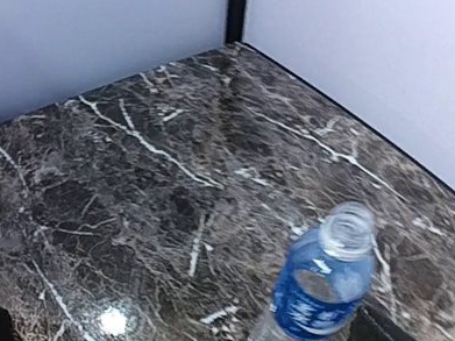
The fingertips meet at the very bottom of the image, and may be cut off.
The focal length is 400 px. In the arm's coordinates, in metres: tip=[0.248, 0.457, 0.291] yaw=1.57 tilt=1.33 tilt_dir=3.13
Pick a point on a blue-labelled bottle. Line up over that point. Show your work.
Blue-labelled bottle: at (322, 283)
Going straight down, the gripper lands: below the image
Error right in the image ≈ 0.091 m
Error up in the image ≈ 0.073 m
Image right, in the arm's axes = (cos(yaw), sin(yaw)) = (cos(1.57), sin(1.57)) = (0.001, 1.000)
Image up, in the arm's axes = (-sin(yaw), cos(yaw)) = (-1.000, 0.001)
Move = error right * image right + error up * image up = 0.091 * (0.001, 1.000) + 0.073 * (-1.000, 0.001) = (-0.073, 0.091) m
Goal = tip + move = (0.248, 0.457) + (-0.073, 0.091) = (0.175, 0.548) m
Distance to move = sqrt((-0.073)^2 + 0.091^2) = 0.117 m
Already lined up (within 0.02 m)? 0.117 >= 0.02, so no
